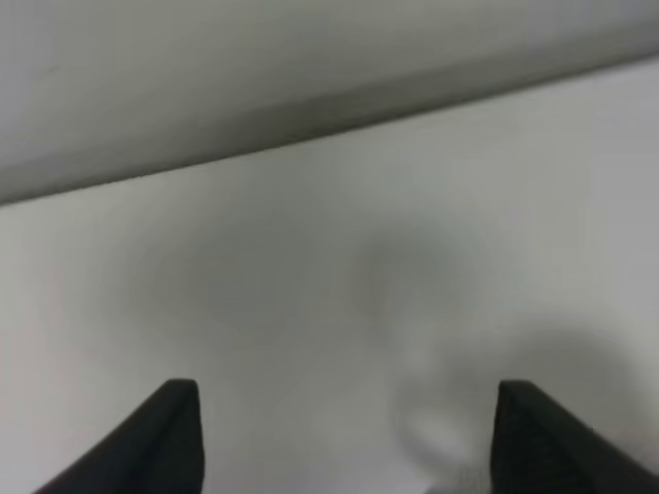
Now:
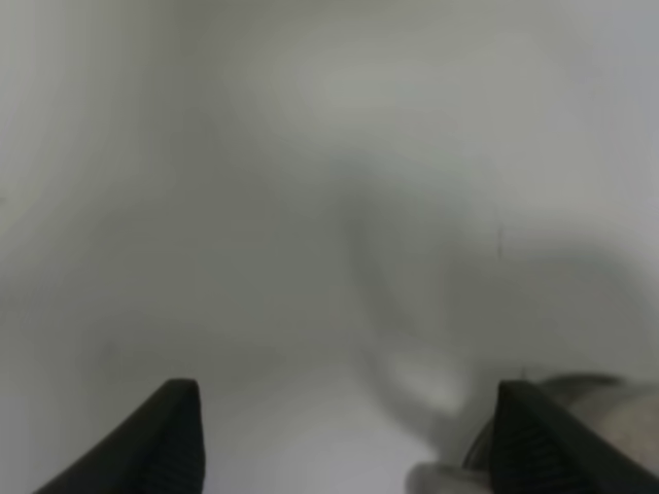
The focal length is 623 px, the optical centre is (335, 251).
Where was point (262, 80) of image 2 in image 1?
[304, 255]
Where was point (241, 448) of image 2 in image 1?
out of view
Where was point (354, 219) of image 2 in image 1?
[385, 342]
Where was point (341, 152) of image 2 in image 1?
[368, 294]
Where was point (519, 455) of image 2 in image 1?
on the gripper
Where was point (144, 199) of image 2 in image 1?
[236, 355]
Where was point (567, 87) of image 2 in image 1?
[538, 207]
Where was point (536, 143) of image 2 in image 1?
[520, 256]
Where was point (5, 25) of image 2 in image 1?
[134, 257]
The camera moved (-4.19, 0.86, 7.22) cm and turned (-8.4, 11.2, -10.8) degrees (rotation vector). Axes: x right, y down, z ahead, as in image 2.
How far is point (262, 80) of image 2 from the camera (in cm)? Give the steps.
Same point in image 1: (304, 255)
Lens distortion: small
With the camera's turn undone = (304, 255) rotated by (8.4, -11.2, 10.8) degrees = (187, 144)
Disparity in x = 187 - 262 = -75 px
Pixels from centre = 187 - 335 = -148 px
Depth = (focal length * move right - pixels from centre * move ahead) / disparity = (623 * (-4.19) - (-148) * 7.22) / (-75) = (-2610.37 - (-1068.56)) / (-75) = -1541.81 / (-75) = 20.6 cm
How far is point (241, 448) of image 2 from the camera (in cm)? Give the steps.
Same point in image 1: out of view, so can't triangulate
Depth: about 18.4 cm
